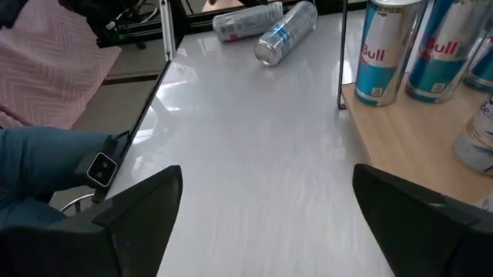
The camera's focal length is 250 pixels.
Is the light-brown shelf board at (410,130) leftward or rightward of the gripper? right
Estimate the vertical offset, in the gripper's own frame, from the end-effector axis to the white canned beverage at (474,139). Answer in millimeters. down 27
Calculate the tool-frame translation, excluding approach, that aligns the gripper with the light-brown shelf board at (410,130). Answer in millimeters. right 185 / down 38
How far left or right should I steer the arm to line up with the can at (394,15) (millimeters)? right 129
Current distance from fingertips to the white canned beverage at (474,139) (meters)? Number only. 0.240
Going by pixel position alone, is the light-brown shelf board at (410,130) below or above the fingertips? above
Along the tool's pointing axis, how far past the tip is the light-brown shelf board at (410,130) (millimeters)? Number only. 183
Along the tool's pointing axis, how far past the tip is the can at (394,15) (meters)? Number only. 0.162
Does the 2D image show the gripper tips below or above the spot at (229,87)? below
